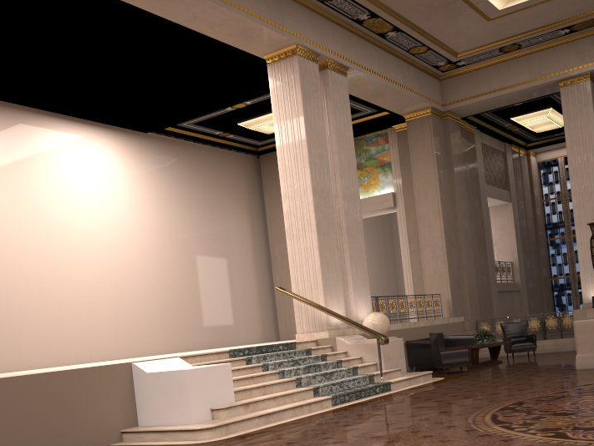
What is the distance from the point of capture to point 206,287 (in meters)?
19.3

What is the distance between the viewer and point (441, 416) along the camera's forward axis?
7891mm

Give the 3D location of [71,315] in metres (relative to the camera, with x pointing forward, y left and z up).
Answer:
(15.76, 4.77, -1.96)

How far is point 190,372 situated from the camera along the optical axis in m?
8.78

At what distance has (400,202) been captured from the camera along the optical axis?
19940mm

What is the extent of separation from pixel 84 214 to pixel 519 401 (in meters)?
11.1

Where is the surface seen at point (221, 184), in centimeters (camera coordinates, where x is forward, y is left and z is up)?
(2058, 203, 100)

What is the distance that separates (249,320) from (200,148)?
4789mm

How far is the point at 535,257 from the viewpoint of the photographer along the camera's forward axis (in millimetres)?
24021

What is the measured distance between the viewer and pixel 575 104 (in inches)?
686

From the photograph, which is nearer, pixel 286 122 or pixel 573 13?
pixel 286 122

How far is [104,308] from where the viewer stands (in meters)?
16.5

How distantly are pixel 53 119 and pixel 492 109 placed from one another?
1071cm

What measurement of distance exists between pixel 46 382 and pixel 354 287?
7324mm

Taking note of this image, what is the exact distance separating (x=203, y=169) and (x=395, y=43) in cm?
617

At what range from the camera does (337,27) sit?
15301 millimetres

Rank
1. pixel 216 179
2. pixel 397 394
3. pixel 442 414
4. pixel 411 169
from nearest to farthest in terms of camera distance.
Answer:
pixel 442 414 < pixel 397 394 < pixel 411 169 < pixel 216 179

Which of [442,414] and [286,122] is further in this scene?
[286,122]

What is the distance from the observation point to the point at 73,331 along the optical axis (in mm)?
15706

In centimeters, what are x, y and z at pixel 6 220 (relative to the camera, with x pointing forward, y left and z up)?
(1500, 570, 1)

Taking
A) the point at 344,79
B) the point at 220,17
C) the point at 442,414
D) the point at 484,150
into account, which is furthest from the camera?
the point at 484,150

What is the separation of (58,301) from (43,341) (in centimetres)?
91

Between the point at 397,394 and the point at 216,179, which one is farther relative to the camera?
the point at 216,179
